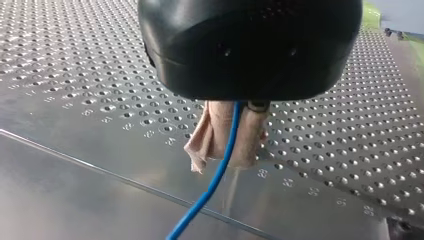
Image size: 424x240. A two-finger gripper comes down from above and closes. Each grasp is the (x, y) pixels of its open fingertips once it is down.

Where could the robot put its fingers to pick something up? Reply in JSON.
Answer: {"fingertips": [[190, 180], [217, 219]]}

